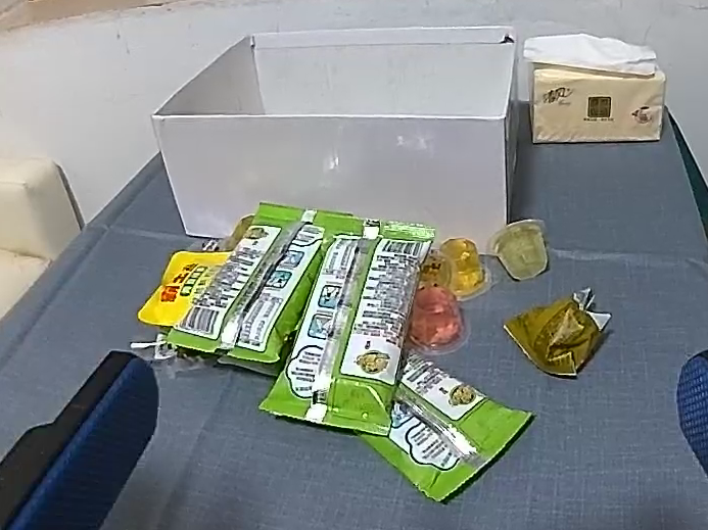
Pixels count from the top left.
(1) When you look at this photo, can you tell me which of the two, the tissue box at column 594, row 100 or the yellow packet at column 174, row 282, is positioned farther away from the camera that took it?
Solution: Between the yellow packet at column 174, row 282 and the tissue box at column 594, row 100, the one that lies farther from the camera is the tissue box.
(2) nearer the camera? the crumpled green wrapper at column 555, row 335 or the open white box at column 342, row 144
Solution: Comparing the crumpled green wrapper at column 555, row 335 and the open white box at column 342, row 144, the smaller distance from the camera belongs to the crumpled green wrapper.
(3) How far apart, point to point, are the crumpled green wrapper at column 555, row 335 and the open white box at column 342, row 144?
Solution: Measured in 3D, the distance from the crumpled green wrapper at column 555, row 335 to the open white box at column 342, row 144 is 20.5 cm.
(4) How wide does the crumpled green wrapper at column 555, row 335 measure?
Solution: The true width of the crumpled green wrapper at column 555, row 335 is 5.1 cm.
